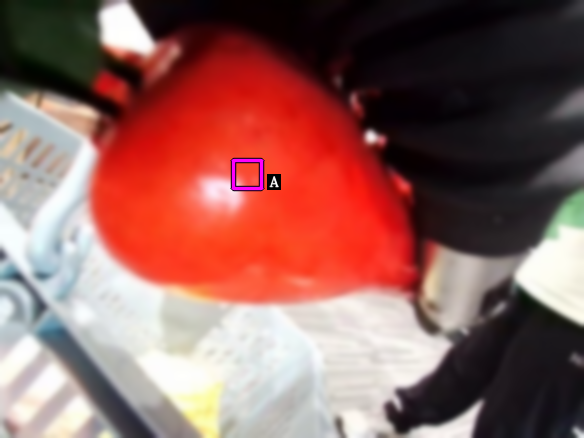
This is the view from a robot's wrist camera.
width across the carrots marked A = 70 millimetres.
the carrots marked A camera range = 56 millimetres.
